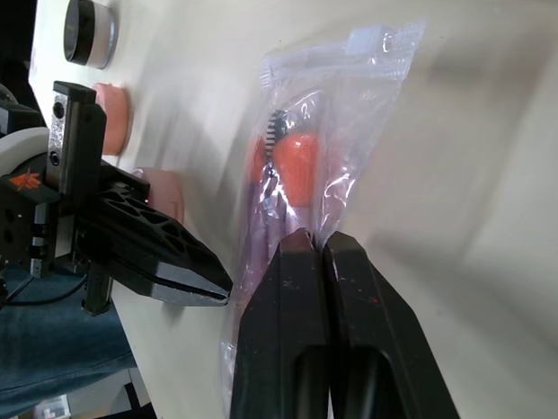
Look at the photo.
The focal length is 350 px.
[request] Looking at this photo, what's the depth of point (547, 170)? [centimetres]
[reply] 7.6 cm.
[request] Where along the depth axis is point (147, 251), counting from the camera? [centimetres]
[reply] 13.5 cm.
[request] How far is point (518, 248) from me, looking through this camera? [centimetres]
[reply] 8.0 cm.
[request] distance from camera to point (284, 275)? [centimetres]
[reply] 7.1 cm.
